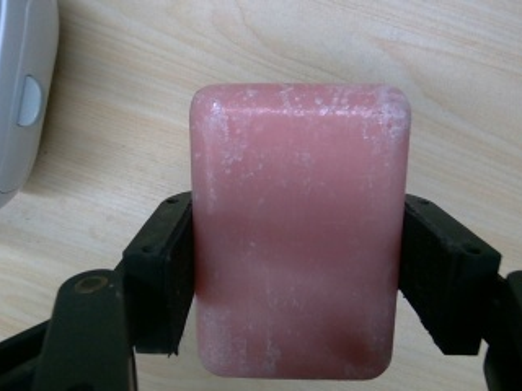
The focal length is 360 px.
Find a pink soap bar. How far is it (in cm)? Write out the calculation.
Position in the image: (300, 144)
Edges: (194, 232), (400, 232)
Apparent size = 400 - 194 = 206 px
Physical size ≈ 4.7 cm
Depth = focal length * physical size / apparent size = 360 * 4.7 / 206 = 8.2 cm
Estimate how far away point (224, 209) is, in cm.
7.9
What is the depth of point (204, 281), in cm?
8.4
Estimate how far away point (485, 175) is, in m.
0.177
